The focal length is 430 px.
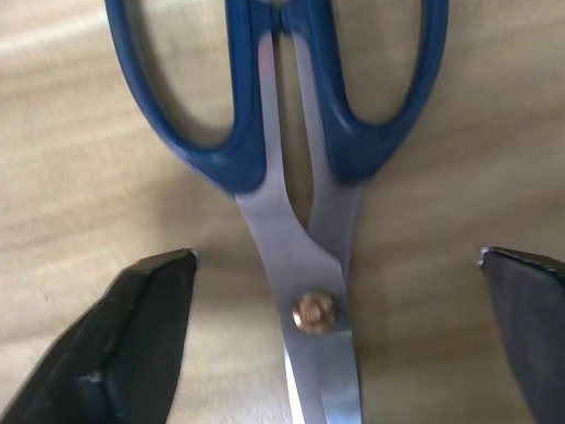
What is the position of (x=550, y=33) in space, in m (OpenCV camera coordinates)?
(0.067, -0.045, 0.104)

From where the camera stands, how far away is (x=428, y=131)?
0.11 metres

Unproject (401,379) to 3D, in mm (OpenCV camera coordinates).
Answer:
(31, 44, 108)

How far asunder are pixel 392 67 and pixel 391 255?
0.154ft

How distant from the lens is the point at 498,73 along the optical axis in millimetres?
105

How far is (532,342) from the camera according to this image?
8.0cm

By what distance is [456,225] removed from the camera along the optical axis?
0.11m

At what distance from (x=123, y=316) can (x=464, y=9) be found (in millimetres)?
103

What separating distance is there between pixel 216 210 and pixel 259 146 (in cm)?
2.1

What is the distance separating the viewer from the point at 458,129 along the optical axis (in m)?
0.11

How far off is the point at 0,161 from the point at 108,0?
5.2 centimetres

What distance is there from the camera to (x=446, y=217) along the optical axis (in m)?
0.11

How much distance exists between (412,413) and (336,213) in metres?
0.06

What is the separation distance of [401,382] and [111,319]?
0.07m

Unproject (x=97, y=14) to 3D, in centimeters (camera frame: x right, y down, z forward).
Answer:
(-4.8, -5.1, 11.5)

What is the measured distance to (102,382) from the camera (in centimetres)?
6.2

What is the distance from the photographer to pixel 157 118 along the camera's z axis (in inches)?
4.25

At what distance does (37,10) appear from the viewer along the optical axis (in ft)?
0.38
